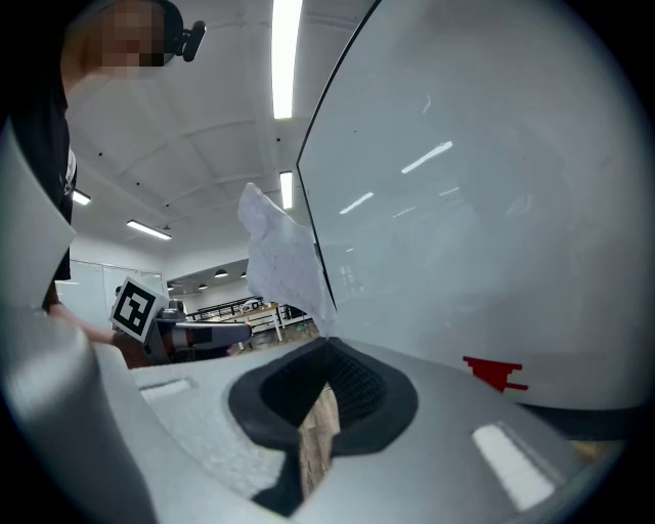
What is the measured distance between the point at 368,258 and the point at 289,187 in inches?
115.05

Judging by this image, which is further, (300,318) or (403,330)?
(300,318)

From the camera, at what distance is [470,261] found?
18.2 cm

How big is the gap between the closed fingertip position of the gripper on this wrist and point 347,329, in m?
0.550

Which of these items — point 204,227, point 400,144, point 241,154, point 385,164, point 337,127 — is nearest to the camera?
point 400,144

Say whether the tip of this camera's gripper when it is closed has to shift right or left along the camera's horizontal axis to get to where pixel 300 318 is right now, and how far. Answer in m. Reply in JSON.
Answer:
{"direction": "left", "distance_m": 0.837}

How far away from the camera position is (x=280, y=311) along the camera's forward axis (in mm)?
4620

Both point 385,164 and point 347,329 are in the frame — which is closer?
point 385,164

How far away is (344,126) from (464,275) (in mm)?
468

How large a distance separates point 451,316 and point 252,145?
3.668 m

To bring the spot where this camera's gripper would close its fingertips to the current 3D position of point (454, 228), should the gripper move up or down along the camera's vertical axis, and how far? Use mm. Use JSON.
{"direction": "up", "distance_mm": 103}

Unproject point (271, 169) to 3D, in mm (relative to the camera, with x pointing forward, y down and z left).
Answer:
(3117, -2103, 1274)

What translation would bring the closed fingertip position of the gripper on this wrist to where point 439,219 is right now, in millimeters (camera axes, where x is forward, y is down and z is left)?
(109, -121, -190)

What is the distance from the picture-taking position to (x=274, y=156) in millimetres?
2806

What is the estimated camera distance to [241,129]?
205.0cm

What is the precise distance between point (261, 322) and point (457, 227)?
16.324ft

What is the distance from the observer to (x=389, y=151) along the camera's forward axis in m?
0.264

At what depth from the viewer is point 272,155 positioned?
2764mm

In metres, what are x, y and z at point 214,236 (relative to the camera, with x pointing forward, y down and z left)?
(4.005, -0.729, 3.393)

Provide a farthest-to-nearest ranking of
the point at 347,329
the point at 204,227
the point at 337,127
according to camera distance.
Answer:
1. the point at 204,227
2. the point at 347,329
3. the point at 337,127

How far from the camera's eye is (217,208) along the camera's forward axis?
12.434 feet

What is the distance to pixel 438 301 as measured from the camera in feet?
0.791

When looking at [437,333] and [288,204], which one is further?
[288,204]

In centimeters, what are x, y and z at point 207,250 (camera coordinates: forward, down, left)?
(403.0, -33.6, 368.4)

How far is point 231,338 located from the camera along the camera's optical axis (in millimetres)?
181

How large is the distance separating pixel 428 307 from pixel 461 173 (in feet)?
0.785

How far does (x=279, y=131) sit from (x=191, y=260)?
4485mm
